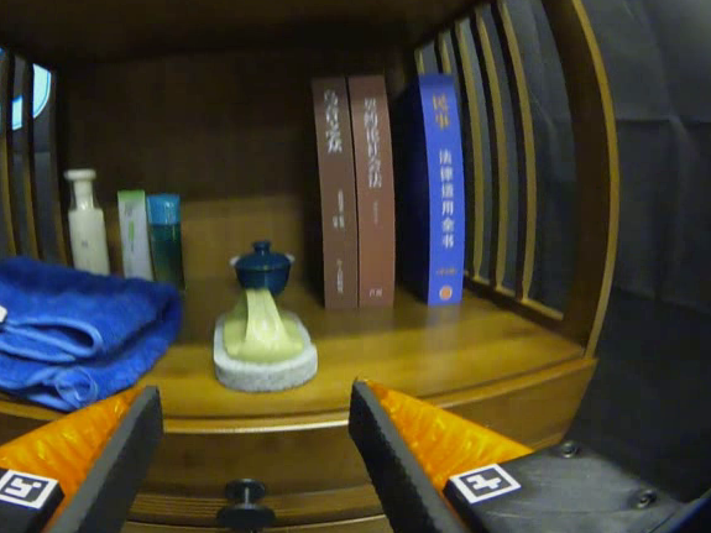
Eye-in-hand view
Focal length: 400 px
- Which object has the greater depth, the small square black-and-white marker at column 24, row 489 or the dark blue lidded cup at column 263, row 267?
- the dark blue lidded cup
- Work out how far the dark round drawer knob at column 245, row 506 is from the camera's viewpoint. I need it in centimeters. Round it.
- about 21 cm
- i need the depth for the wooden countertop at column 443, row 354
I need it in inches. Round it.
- about 12 in
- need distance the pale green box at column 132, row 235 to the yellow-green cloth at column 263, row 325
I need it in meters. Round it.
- about 0.25 m
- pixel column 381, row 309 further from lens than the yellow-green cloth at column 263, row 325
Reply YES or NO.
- YES
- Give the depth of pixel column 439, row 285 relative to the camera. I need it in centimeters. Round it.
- about 42 cm
